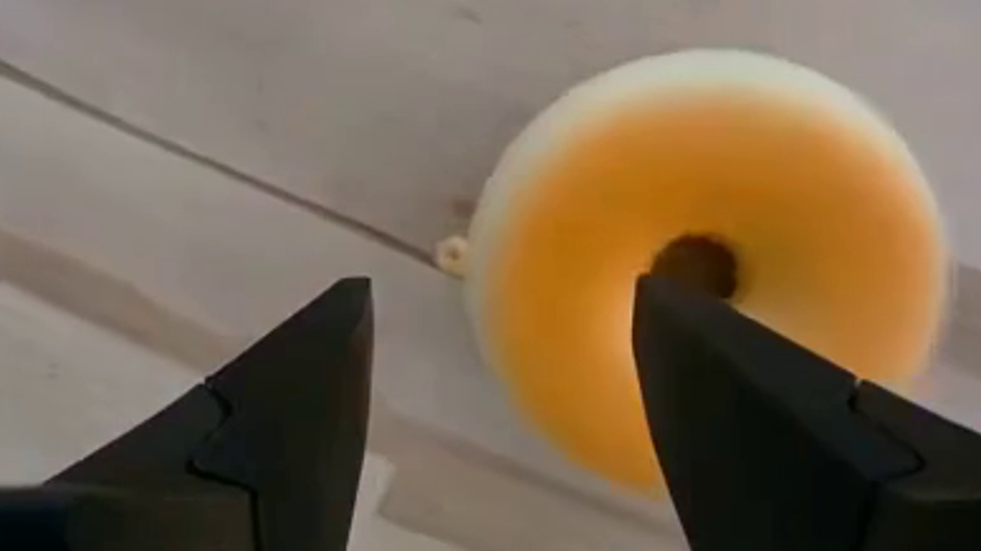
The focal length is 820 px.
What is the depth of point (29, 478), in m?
0.190
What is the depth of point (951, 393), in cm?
16.7
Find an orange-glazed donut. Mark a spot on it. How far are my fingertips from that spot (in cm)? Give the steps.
Where the fingertips would meet: at (526, 319), depth ~ 10.9 cm
Orange-glazed donut: at (709, 165), depth ~ 14.2 cm
Ahead = object depth - fingertip depth = 14.2 - 10.9 = 3.3 cm
Right of the fingertips ~ 3.5 cm
Down from the fingertips ~ -2.1 cm
Total distance = sqrt(ahead**2 + right**2 + down**2) = sqrt(3.3**2 + 3.5**2 + (-2.1)**2) = 5.2 cm
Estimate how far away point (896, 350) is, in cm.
14.5
